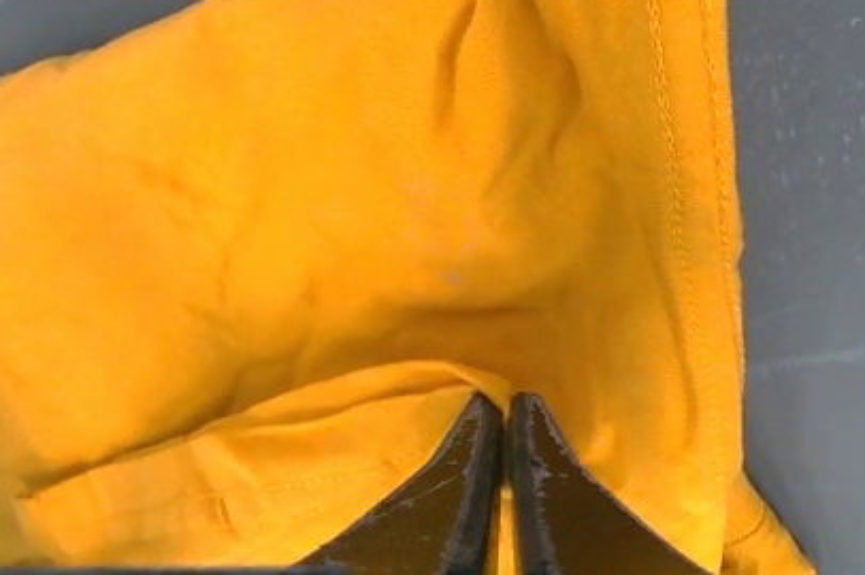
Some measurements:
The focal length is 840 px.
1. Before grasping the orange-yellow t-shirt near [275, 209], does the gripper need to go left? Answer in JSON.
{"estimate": true}
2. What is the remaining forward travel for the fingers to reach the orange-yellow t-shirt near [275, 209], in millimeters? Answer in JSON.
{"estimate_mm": 38}
